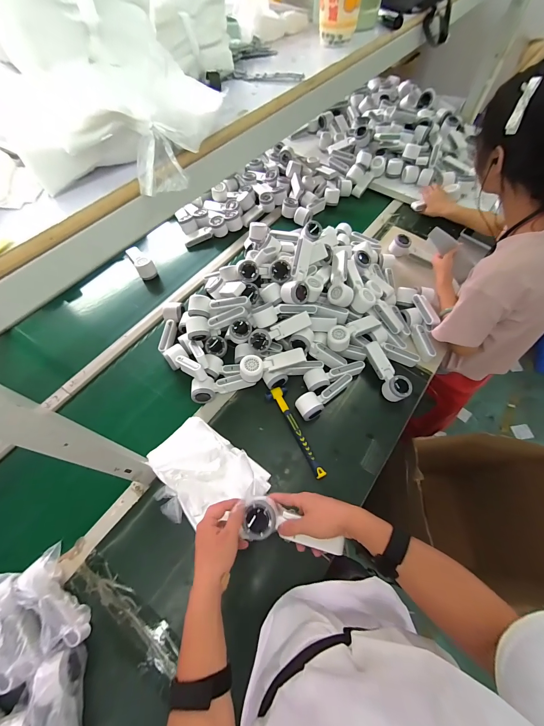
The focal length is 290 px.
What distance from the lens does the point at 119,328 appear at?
40.72 inches

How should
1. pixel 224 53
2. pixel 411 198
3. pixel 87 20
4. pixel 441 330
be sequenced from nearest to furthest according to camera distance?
pixel 87 20 < pixel 224 53 < pixel 441 330 < pixel 411 198

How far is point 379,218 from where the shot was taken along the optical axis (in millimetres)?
1128

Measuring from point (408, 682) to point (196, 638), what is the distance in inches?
9.65

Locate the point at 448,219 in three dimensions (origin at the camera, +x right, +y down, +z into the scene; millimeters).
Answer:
(634, -515, 1047)

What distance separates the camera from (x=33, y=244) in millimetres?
269

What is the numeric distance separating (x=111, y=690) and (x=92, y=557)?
8.57 inches

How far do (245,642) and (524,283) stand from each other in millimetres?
944

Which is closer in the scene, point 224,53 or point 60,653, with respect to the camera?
point 224,53

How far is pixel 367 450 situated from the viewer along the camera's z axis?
2.360 feet

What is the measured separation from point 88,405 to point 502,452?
1357mm

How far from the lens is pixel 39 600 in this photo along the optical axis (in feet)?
1.716

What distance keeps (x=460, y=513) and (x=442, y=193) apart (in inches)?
49.30

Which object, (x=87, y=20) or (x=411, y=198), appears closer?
(x=87, y=20)

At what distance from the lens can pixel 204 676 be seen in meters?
0.342

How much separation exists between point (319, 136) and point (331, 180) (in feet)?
0.853

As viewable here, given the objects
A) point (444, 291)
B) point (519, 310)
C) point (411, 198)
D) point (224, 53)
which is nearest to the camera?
point (224, 53)

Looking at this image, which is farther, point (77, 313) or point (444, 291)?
point (77, 313)

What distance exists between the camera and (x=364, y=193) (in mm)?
1198

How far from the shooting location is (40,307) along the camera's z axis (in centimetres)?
97.1

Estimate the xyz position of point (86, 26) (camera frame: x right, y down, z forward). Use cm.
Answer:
(-17.8, -32.4, 28.0)

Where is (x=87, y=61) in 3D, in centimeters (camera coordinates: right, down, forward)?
(-18.8, -30.6, 29.6)

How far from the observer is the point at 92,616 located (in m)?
0.560
